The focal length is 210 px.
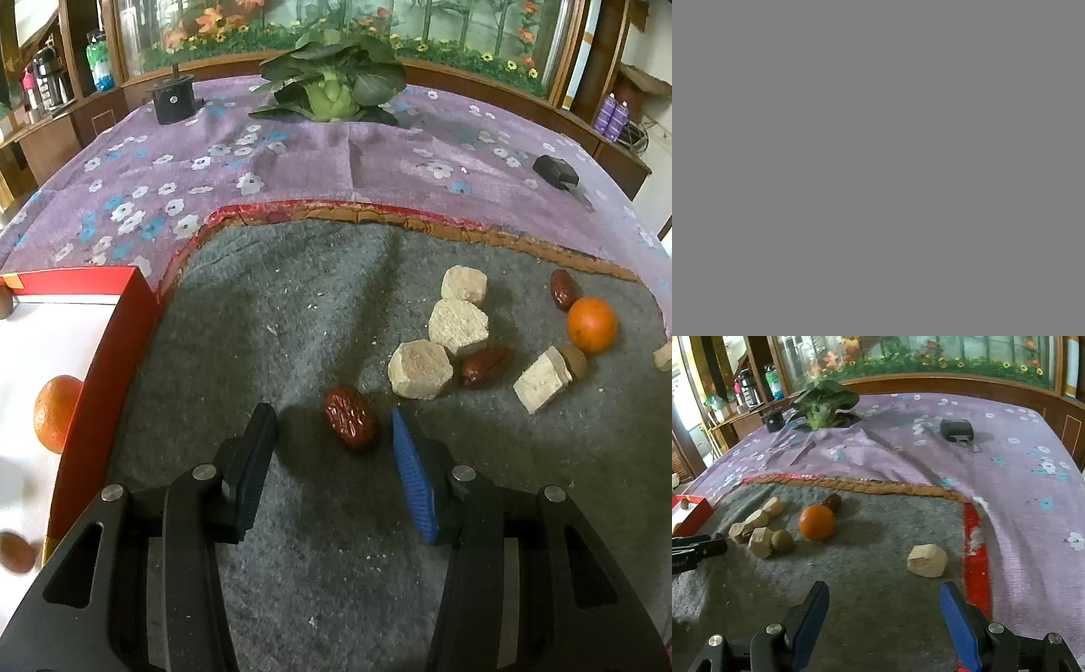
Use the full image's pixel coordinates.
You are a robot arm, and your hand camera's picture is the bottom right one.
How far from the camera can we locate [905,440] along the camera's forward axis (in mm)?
344

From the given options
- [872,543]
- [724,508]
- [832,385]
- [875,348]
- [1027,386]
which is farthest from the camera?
[875,348]

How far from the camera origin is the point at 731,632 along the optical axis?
0.435 feet

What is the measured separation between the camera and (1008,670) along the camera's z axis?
0.138 ft

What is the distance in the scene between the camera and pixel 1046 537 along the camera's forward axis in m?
0.160

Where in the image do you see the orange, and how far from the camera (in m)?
[817, 522], 0.183 m

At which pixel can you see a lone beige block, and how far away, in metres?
[927,560], 0.143 metres

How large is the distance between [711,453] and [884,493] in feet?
8.291

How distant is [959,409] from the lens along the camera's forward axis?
1.449ft

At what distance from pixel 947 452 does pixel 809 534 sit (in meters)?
0.221

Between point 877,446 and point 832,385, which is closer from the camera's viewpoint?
point 877,446

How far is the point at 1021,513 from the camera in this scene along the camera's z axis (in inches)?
7.42

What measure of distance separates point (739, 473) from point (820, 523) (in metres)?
0.337

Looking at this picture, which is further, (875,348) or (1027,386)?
(875,348)

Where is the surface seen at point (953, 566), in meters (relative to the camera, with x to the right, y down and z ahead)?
(0.059, 0.048, 0.154)

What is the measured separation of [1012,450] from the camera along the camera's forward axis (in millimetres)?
281

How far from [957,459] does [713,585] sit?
34.3 centimetres

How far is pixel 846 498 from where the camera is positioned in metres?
0.238

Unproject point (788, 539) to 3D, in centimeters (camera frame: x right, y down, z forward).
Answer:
(-8.6, 3.2, 19.1)
